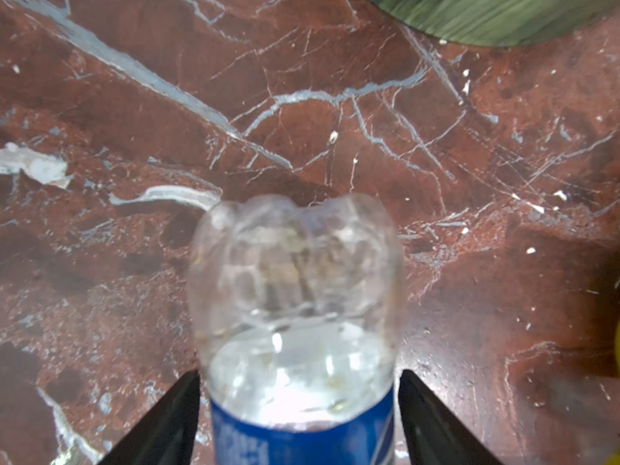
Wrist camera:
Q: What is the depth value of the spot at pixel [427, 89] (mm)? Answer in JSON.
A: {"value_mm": 116}
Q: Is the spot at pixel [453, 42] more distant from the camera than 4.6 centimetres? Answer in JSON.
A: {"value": true}
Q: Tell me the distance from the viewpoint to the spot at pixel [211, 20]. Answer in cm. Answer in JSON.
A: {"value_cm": 11}
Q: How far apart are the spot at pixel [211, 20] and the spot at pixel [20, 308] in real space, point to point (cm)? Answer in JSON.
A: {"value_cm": 14}
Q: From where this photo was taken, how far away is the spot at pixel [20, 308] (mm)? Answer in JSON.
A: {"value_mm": 111}
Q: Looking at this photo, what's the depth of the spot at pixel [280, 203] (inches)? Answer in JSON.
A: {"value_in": 4}
